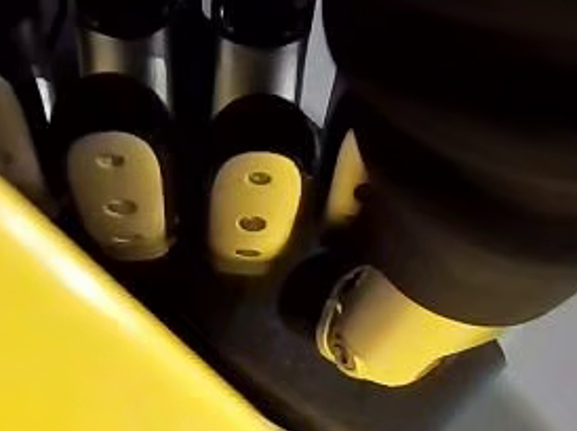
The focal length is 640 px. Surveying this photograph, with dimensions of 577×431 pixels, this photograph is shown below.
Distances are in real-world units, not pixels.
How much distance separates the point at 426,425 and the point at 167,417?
86mm

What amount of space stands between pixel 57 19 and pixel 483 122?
6.3 cm

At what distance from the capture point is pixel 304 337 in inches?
5.56

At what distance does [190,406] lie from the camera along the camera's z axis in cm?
8.0

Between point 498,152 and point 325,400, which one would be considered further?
point 325,400

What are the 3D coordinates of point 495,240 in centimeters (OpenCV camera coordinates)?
(2.7, 0.4, 8.6)

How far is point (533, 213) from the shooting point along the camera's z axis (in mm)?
78

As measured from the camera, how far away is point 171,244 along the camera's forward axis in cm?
13.8

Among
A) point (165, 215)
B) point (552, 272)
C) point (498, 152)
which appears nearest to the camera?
point (498, 152)

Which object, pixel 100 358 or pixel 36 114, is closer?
pixel 100 358

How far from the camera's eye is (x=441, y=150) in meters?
0.07

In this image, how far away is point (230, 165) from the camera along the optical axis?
0.12 m

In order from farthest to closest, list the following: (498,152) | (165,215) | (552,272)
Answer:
(165,215), (552,272), (498,152)

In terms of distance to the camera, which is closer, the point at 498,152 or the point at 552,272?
the point at 498,152

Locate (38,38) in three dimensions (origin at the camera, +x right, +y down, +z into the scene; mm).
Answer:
(-38, -26, 100)

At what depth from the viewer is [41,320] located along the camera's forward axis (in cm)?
7.5

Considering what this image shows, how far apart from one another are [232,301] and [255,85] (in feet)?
0.18

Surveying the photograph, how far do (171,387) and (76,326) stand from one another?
14mm

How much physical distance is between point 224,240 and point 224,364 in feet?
0.09

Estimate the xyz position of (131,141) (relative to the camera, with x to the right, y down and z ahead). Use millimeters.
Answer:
(-28, -13, 116)

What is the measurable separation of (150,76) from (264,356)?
0.07 meters

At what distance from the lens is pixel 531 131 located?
6.4 cm

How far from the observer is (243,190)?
0.12m
